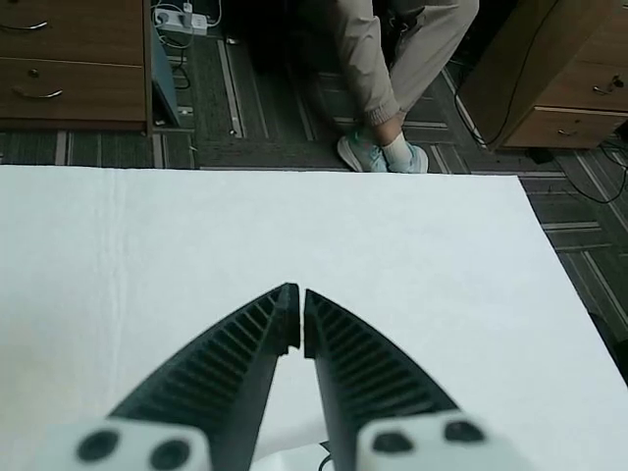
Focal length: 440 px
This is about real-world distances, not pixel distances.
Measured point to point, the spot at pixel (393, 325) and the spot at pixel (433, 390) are 24.6 cm apart.
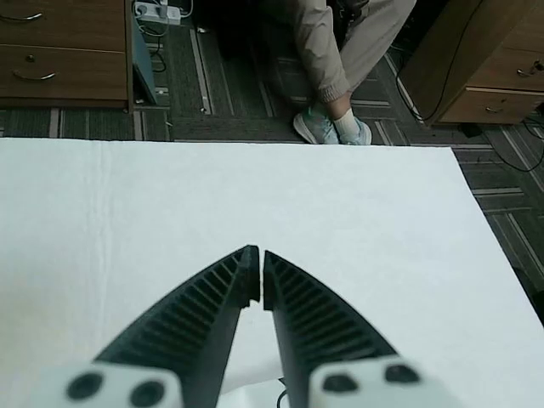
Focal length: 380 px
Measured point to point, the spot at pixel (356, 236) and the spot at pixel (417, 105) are 143.5 cm apart.
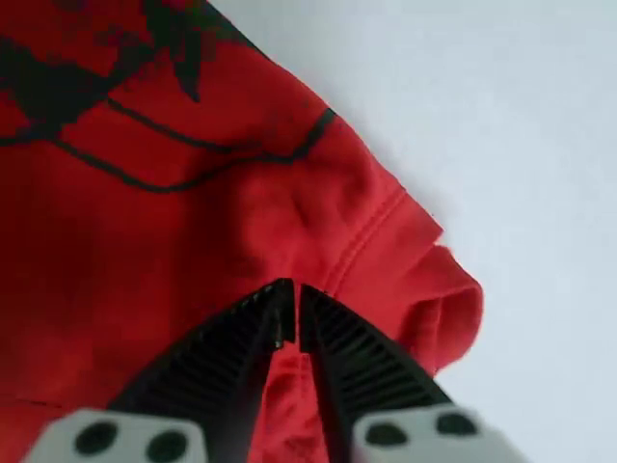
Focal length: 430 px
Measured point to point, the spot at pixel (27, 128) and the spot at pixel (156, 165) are 3.7 cm apart.
